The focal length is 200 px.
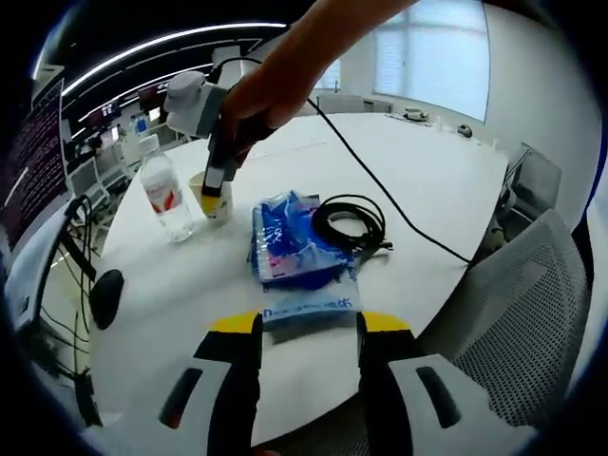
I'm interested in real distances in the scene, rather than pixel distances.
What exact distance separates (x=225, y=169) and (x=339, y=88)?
3.507 m

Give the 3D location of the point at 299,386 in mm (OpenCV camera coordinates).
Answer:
(-9, 141, 136)

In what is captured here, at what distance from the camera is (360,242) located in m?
0.250

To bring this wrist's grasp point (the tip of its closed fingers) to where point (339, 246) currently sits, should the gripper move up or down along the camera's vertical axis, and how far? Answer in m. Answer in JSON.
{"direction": "up", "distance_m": 0.025}

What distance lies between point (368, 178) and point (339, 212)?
0.164 m

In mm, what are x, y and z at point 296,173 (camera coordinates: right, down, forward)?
(-30, -124, 461)

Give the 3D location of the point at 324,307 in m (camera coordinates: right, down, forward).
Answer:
(0.014, 0.078, 0.182)

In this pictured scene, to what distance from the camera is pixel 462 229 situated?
11.54 inches

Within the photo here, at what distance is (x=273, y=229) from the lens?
0.257 meters

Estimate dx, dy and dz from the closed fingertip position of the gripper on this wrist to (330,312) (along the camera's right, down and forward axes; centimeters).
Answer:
(2.2, 3.0, 5.2)

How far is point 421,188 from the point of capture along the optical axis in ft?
1.335

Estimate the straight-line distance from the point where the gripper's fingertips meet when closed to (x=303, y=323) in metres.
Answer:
0.080

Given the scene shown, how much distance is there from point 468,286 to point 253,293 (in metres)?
0.284

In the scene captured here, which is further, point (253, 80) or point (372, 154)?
point (372, 154)

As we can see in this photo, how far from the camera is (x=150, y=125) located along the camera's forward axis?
1605 mm

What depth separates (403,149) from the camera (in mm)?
631

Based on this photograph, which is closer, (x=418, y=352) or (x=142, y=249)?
(x=418, y=352)

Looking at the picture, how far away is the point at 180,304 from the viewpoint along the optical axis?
19.5 centimetres

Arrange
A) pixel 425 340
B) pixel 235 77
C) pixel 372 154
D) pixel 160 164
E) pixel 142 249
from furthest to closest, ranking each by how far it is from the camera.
pixel 235 77, pixel 372 154, pixel 142 249, pixel 160 164, pixel 425 340

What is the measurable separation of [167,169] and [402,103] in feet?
9.399

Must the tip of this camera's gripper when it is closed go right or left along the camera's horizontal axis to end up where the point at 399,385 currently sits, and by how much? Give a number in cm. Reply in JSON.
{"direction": "right", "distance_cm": 3.2}

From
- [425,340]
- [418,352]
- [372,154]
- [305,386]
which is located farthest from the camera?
[372,154]

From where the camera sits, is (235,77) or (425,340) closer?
(425,340)

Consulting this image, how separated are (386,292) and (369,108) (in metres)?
2.492

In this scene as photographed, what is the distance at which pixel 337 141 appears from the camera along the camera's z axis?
26.52 inches

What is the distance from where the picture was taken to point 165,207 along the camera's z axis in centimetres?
23.9

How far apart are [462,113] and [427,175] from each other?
2136 mm
